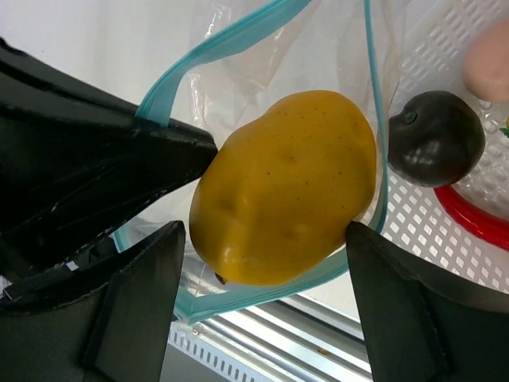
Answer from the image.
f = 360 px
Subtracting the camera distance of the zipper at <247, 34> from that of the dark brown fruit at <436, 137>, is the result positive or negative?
Positive.
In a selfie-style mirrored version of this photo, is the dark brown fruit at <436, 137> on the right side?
No.
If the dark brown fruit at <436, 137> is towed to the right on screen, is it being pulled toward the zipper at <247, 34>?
No.
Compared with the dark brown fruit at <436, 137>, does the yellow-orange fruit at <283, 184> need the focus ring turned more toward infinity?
No.
